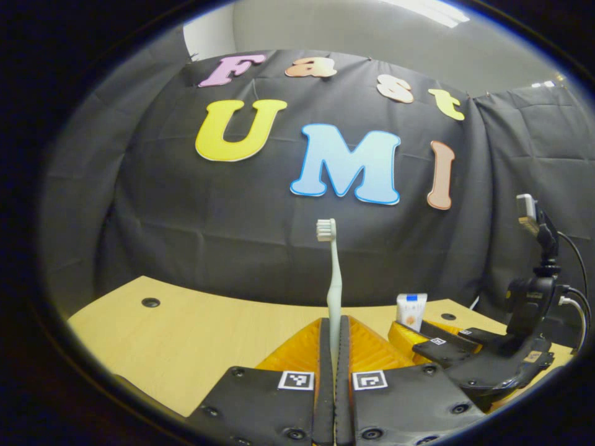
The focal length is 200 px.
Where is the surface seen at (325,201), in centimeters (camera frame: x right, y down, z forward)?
(9.9, -8.7, 69.3)

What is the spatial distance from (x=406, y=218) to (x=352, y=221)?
237mm

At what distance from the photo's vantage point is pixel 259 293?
0.657 metres

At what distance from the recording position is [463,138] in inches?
29.35

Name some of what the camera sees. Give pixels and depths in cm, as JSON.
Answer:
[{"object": "toothbrush", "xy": [334, 292], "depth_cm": 13.5}]

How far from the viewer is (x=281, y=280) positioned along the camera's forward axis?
666 mm

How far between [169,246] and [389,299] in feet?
2.972

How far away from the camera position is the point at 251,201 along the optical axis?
67.7 cm

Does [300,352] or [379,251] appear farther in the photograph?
[379,251]

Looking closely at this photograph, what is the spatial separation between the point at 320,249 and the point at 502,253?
937mm

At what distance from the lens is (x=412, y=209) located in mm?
711

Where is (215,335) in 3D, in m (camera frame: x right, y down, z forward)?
(-0.207, 0.289, 0.367)

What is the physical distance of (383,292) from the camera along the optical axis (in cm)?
68.7

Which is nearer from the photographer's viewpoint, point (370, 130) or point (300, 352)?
point (300, 352)

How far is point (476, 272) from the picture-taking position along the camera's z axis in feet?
2.276

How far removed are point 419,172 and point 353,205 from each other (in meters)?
0.368

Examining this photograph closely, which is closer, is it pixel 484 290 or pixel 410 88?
pixel 484 290

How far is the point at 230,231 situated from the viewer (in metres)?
0.665
